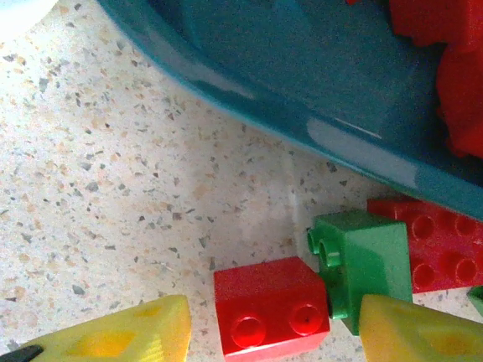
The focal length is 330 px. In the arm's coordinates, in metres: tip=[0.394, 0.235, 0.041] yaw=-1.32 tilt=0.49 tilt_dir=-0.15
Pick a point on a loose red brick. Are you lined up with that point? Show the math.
Loose red brick: at (268, 319)
Going straight down, the gripper lands at: (274, 311)
Error right in the picture ≈ -0.002 m
Error up in the picture ≈ -0.001 m
Picture right, in the arm's axes = (cos(yaw), sin(yaw)) = (cos(-1.32), sin(-1.32)) = (0.248, -0.969)
Picture up, in the arm's axes = (-sin(yaw), cos(yaw)) = (0.969, 0.248)
Move = error right * picture right + error up * picture up = -0.002 * (0.248, -0.969) + (-0.001) * (0.969, 0.248) = (-0.001, 0.002) m
Target = tip + move = (0.394, 0.235) + (-0.001, 0.002) = (0.393, 0.237) m
Distance to move = sqrt((-0.001)^2 + 0.002^2) = 0.002 m
Lined up (within 0.02 m)? 0.002 < 0.02, so yes
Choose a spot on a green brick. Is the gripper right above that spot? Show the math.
Green brick: at (365, 266)
Going straight down, the gripper lands at: (274, 311)
Error right in the picture ≈ 0.026 m
Error up in the picture ≈ 0.012 m
Picture right, in the arm's axes = (cos(yaw), sin(yaw)) = (cos(-1.32), sin(-1.32)) = (0.248, -0.969)
Picture up, in the arm's axes = (-sin(yaw), cos(yaw)) = (0.969, 0.248)
Move = error right * picture right + error up * picture up = 0.026 * (0.248, -0.969) + 0.012 * (0.969, 0.248) = (0.018, -0.022) m
Target = tip + move = (0.394, 0.235) + (0.018, -0.022) = (0.412, 0.213) m
Distance to move = sqrt(0.018^2 + (-0.022)^2) = 0.028 m
Lined up (within 0.02 m)? 0.028 >= 0.02, so no
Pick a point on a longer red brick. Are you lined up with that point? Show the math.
Longer red brick: at (444, 245)
Going straight down, the gripper lands at: (274, 311)
Error right in the picture ≈ 0.060 m
Error up in the picture ≈ 0.014 m
Picture right, in the arm's axes = (cos(yaw), sin(yaw)) = (cos(-1.32), sin(-1.32)) = (0.248, -0.969)
Picture up, in the arm's axes = (-sin(yaw), cos(yaw)) = (0.969, 0.248)
Move = error right * picture right + error up * picture up = 0.060 * (0.248, -0.969) + 0.014 * (0.969, 0.248) = (0.028, -0.055) m
Target = tip + move = (0.394, 0.235) + (0.028, -0.055) = (0.422, 0.180) m
Distance to move = sqrt(0.028^2 + (-0.055)^2) = 0.062 m
Lined up (within 0.02 m)? 0.062 >= 0.02, so no
